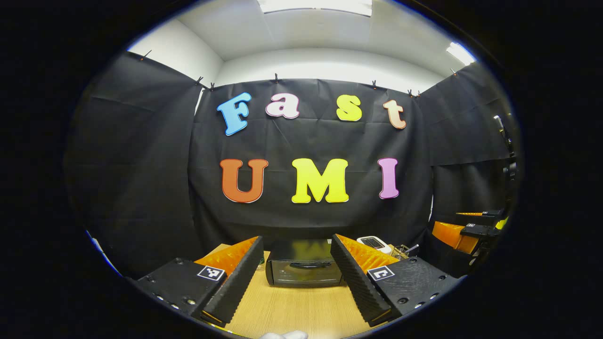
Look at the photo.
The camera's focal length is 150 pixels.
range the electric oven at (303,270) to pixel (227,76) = 154.6 cm
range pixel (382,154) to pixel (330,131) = 36.4 cm
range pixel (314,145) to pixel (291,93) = 42.9 cm
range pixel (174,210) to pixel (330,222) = 94.0 cm
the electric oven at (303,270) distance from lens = 40.4 cm
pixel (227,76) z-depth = 92.4 cm
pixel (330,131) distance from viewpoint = 84.3 cm
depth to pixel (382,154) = 83.0 cm
